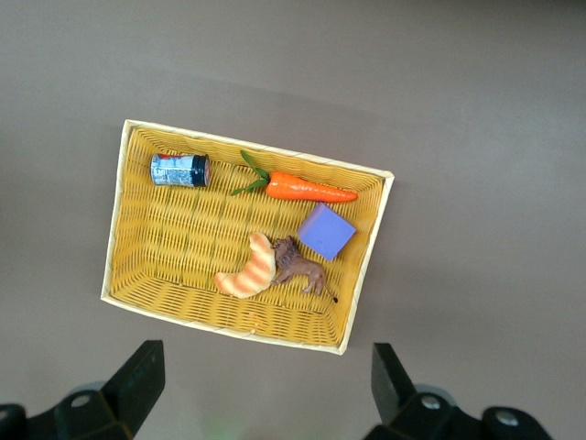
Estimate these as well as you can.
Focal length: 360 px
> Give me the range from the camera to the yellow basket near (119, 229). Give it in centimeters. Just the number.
53.2
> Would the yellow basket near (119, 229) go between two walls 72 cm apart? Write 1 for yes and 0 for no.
1
